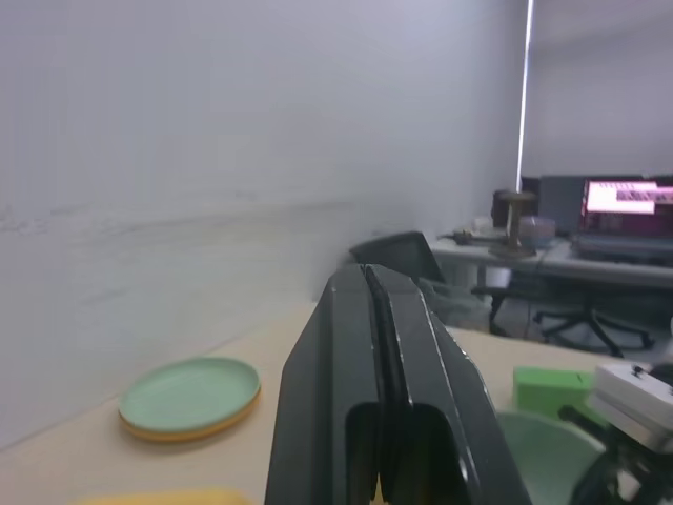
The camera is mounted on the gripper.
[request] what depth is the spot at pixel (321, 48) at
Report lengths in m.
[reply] It's about 0.897 m away.
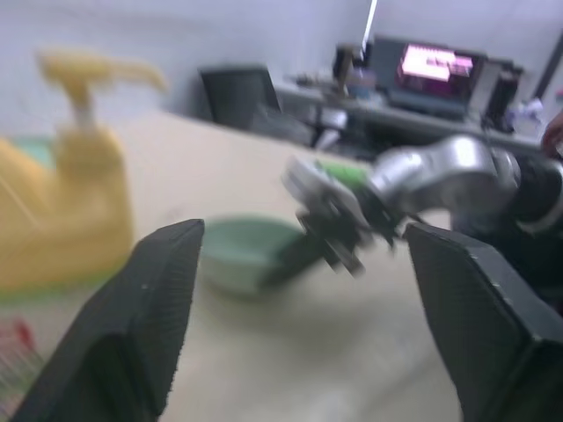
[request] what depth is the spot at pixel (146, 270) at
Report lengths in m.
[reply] It's about 0.068 m away.
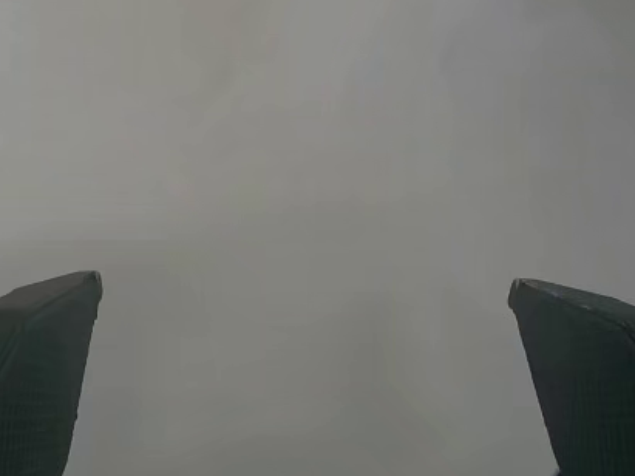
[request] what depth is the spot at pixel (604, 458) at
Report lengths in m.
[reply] It's about 0.075 m away.
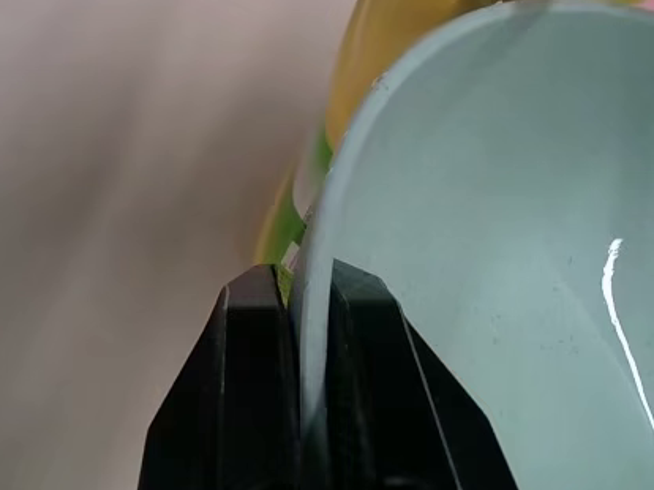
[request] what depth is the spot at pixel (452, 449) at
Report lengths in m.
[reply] It's about 0.064 m away.
